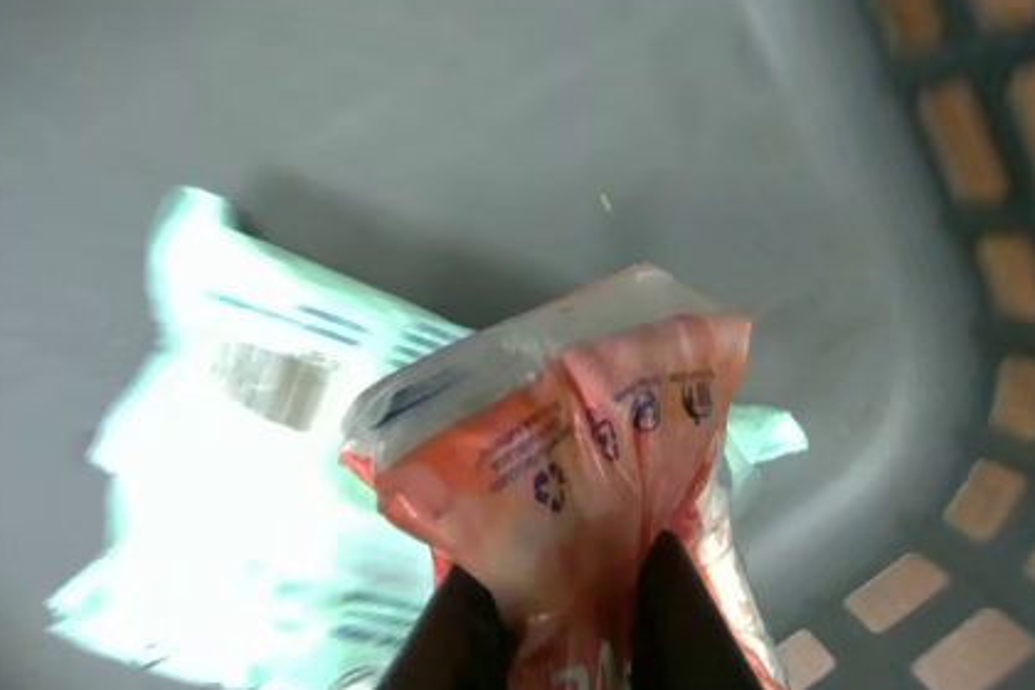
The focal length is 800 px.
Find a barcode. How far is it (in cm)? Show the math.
Location: (274, 380)
Edge pixels: (215, 358), (319, 397)
Size in the image = sqrt((319 - 215)^2 + (397 - 358)^2) = 111 px
Real size ≈ 2.1 cm
Depth = focal length * real size / size in the image = 800 * 2.1 / 111 = 15.1 cm
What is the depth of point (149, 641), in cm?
16.5
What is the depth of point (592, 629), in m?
0.079
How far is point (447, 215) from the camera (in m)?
0.164
